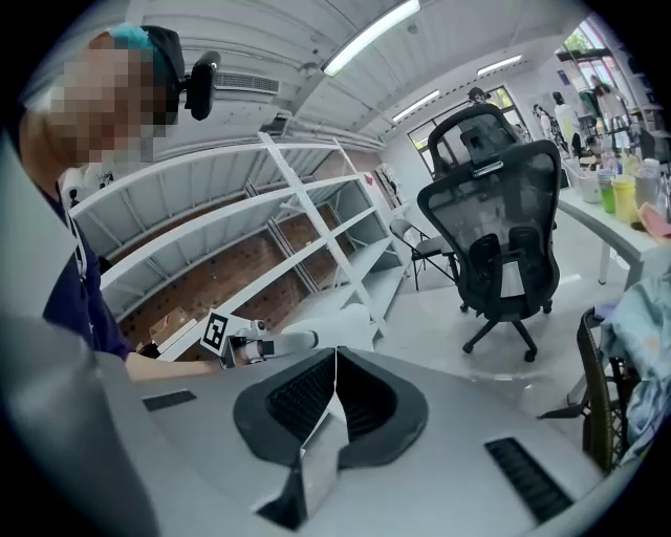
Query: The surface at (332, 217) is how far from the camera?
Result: 209.4 centimeters.
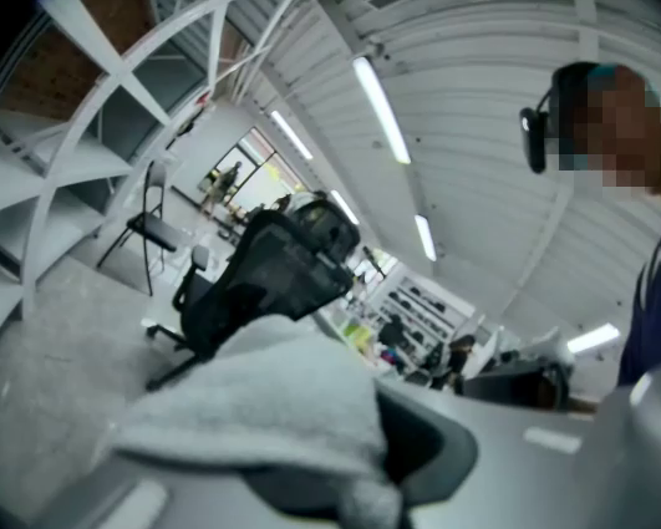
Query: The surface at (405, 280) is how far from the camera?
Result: 436.5 centimeters.
